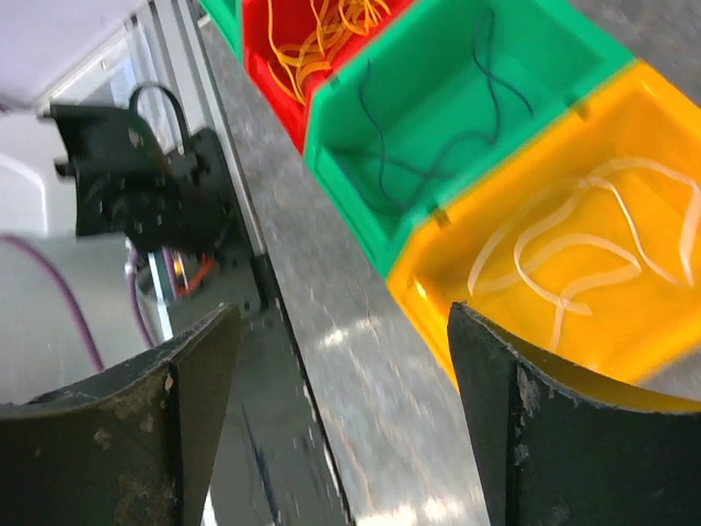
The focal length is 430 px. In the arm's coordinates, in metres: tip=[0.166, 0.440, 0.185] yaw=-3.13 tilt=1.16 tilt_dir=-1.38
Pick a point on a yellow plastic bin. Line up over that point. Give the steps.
Yellow plastic bin: pixel (595, 207)
Spot straight below the gripper: (427, 338)
Gap right in the picture ≈ 0.107 m
Gap up in the picture ≈ 0.079 m
Picture right, in the arm's axes = (cos(yaw), sin(yaw)) = (cos(-3.13), sin(-3.13)) = (-1.000, -0.012)
Picture up, in the arm's axes = (-sin(yaw), cos(yaw)) = (0.012, -1.000)
Move = gap right × picture right + gap up × picture up = 0.107 × (-1.000, -0.012) + 0.079 × (0.012, -1.000) = (-0.106, -0.080) m
New position = tip + move = (0.166, 0.440) + (-0.106, -0.080) = (0.060, 0.360) m
Distance to move = √((-0.106)² + (-0.080)²) = 0.133 m
Lined up before the move (within 0.02 m)? 0.133 ≥ 0.02, so no
